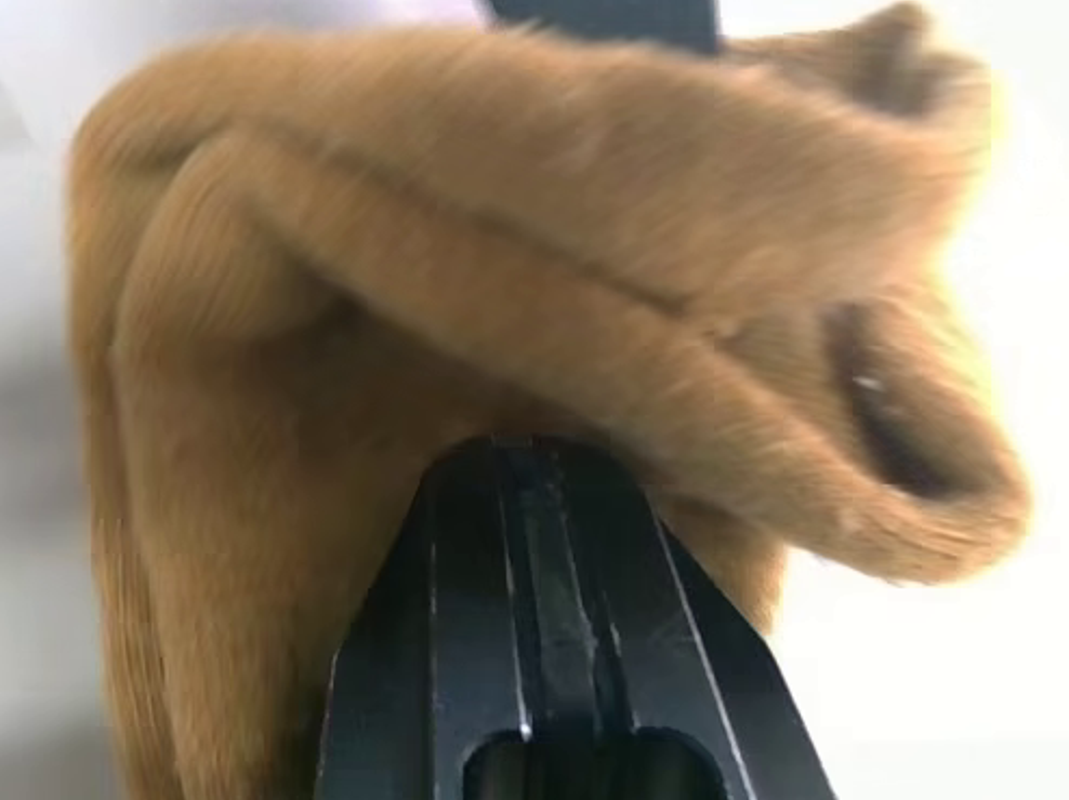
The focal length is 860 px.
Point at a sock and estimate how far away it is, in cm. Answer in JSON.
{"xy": [392, 251], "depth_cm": 7.0}
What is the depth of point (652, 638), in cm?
6.2
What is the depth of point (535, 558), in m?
0.07
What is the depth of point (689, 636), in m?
0.06
